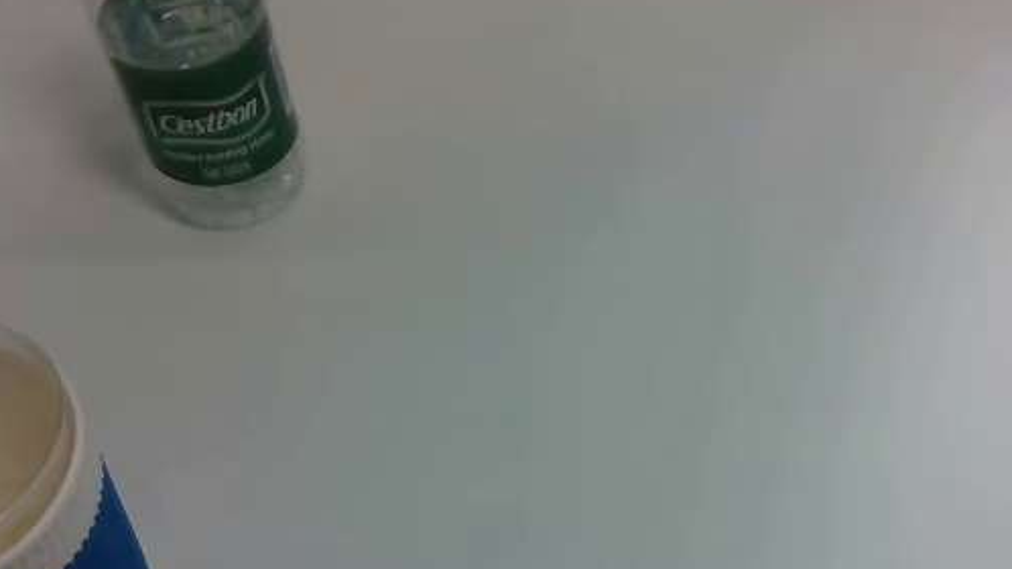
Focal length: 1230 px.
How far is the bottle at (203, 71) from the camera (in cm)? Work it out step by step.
True size: about 5.3 cm
Opposite edges: (122, 94), (277, 52)
Apparent size = sqrt((277 - 122)^2 + (94 - 52)^2) = 161 px
Depth = focal length * true size / apparent size = 1230 * 5.3 / 161 = 40.5 cm
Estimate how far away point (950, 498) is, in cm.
40.0
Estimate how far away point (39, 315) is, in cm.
41.9
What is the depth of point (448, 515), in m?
0.38
